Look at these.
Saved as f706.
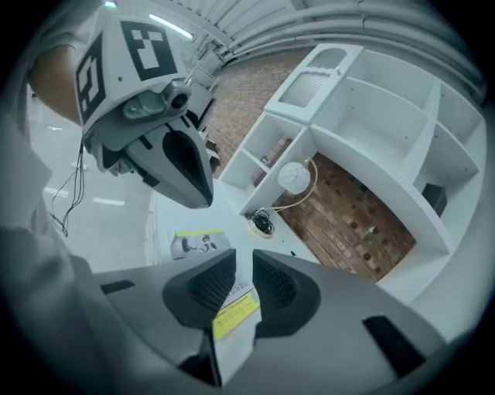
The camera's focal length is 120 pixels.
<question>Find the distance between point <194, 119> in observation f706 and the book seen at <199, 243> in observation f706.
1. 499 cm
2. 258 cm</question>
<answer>2</answer>
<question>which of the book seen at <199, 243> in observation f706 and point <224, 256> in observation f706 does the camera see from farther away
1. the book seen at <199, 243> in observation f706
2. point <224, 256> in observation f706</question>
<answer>1</answer>
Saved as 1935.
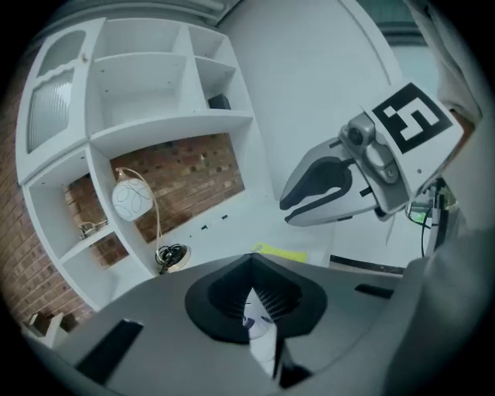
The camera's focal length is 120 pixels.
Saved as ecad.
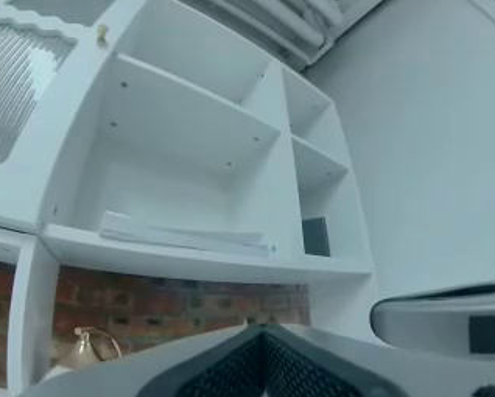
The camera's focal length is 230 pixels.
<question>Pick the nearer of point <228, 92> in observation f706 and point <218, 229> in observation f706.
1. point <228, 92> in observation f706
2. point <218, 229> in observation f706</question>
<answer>2</answer>
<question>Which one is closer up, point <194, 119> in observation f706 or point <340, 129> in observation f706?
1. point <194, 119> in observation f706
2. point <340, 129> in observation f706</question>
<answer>2</answer>
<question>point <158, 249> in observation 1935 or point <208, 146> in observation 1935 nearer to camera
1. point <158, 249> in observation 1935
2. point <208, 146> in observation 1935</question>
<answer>1</answer>
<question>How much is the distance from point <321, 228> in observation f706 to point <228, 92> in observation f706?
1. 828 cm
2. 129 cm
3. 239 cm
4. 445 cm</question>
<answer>3</answer>
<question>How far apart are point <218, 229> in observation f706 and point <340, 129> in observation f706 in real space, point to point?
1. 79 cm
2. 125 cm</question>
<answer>1</answer>
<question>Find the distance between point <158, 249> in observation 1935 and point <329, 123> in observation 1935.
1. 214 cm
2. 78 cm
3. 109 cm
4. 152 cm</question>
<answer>3</answer>
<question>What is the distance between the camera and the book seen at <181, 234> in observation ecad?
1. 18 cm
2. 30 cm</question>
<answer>2</answer>
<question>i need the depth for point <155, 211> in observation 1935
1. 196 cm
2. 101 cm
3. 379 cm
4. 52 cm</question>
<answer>4</answer>
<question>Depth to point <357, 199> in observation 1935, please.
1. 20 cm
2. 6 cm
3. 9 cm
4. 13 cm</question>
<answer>3</answer>
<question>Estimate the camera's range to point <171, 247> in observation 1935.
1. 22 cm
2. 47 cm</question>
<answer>2</answer>
